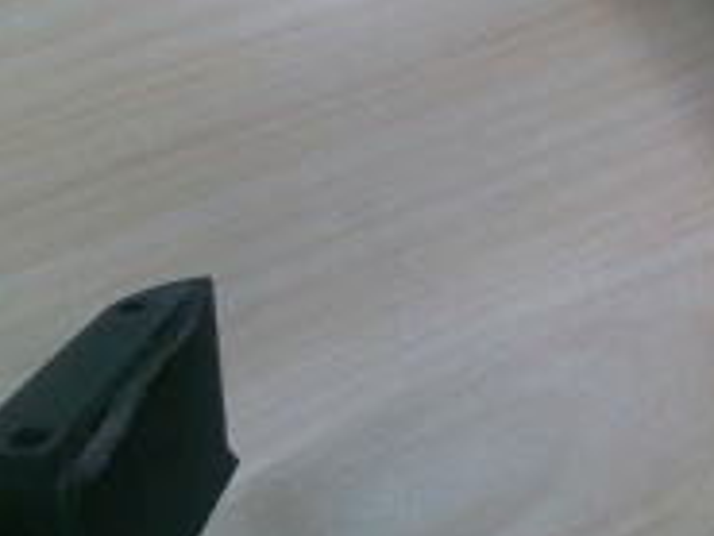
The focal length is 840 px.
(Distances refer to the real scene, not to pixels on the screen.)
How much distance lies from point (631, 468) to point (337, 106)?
3.50 inches

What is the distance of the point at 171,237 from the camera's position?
0.515ft

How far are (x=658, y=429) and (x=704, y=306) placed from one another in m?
0.026

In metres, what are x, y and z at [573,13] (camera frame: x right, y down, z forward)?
(0.047, -0.056, 0.179)

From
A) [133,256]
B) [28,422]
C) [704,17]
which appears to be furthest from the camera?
[704,17]

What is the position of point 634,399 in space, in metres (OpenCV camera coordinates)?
(0.048, 0.022, 0.139)

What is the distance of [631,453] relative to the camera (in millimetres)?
135

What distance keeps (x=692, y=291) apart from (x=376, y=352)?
5.9 centimetres

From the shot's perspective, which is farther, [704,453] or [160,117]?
[160,117]

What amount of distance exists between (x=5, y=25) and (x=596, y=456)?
0.146 metres

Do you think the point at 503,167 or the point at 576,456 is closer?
the point at 576,456

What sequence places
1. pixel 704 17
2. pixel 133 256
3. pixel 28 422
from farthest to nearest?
pixel 704 17
pixel 133 256
pixel 28 422

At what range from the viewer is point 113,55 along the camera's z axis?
0.176 m

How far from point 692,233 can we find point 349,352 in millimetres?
69

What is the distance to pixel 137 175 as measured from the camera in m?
0.163

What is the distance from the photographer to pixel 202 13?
18.1cm

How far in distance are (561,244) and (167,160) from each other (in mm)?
76

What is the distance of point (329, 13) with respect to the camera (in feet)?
0.593

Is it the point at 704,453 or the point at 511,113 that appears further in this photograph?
the point at 511,113

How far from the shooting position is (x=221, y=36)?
178 mm

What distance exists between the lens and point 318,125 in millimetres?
167

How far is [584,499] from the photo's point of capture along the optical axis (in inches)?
5.20

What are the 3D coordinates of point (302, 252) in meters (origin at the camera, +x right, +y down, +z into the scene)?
(-0.009, -0.003, 0.155)
